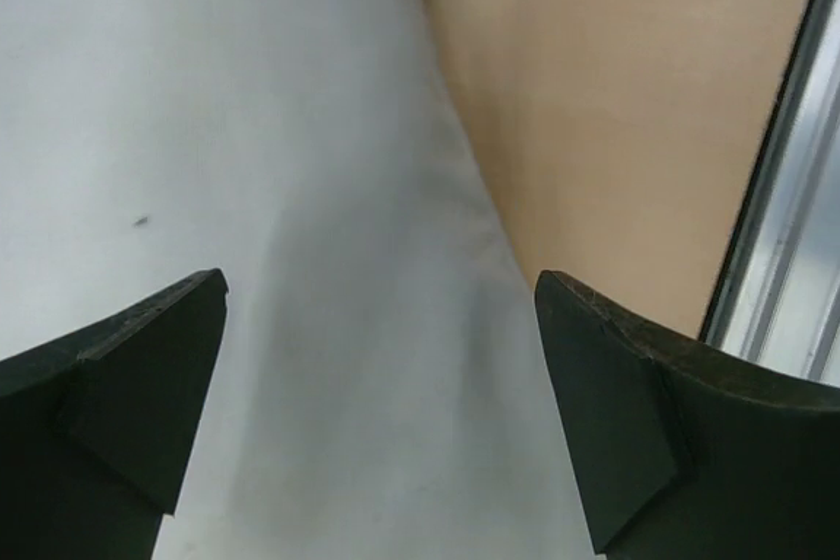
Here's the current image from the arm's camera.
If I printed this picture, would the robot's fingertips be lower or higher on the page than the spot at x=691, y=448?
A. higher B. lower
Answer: A. higher
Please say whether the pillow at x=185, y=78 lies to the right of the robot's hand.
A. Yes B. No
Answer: B. No
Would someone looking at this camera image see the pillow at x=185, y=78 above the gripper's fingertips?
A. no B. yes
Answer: B. yes
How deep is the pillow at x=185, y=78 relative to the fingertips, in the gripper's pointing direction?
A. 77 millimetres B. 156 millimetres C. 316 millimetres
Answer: A. 77 millimetres
